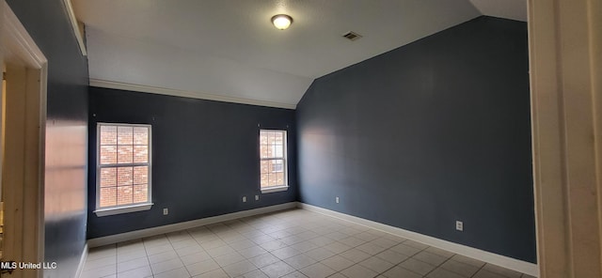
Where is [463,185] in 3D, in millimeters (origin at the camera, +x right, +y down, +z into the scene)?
(2081, 597, 3410)

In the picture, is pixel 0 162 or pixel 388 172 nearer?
pixel 0 162

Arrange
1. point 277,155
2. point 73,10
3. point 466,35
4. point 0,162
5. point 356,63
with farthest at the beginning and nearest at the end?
point 277,155 → point 356,63 → point 466,35 → point 73,10 → point 0,162

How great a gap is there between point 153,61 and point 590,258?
15.4 ft

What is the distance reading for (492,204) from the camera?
3.16 m

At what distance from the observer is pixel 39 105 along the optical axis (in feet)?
5.22

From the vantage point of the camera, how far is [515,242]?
297cm

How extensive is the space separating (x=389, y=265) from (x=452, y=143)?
5.80ft

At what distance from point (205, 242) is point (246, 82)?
2913 millimetres

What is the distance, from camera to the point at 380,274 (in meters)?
2.96

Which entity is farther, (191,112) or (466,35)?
(191,112)

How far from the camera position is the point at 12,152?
1.45 m

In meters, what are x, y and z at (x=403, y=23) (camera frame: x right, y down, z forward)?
(1.27, -1.44, 3.32)

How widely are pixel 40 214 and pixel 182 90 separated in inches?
137

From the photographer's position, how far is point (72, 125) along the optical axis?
8.56ft

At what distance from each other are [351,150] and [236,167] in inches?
91.4

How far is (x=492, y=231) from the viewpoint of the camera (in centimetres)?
315

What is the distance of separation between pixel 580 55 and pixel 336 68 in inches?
191

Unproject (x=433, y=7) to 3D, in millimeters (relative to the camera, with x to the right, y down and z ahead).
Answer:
(1478, -1468, 2975)

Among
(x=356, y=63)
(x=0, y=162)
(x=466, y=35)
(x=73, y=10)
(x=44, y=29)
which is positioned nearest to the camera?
(x=0, y=162)

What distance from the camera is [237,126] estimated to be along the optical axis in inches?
215

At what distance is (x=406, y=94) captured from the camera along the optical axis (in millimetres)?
4031

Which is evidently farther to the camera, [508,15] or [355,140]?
[355,140]
